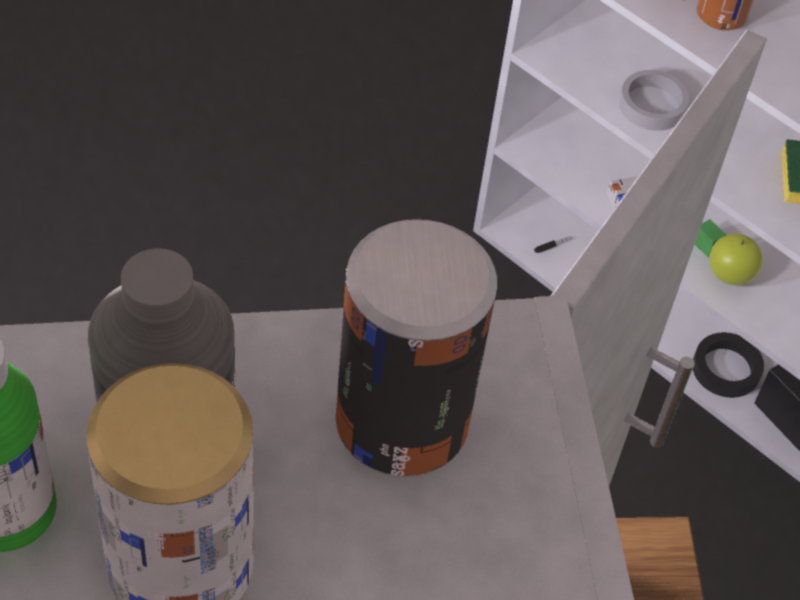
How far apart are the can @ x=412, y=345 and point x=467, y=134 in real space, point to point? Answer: 2086 millimeters
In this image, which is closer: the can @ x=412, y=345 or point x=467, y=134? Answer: the can @ x=412, y=345
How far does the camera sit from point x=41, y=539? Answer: 734 millimeters
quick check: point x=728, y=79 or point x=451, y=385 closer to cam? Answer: point x=451, y=385
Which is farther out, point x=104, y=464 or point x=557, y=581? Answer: point x=557, y=581
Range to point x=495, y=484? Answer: 769 millimeters
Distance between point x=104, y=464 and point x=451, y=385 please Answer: 166 millimeters
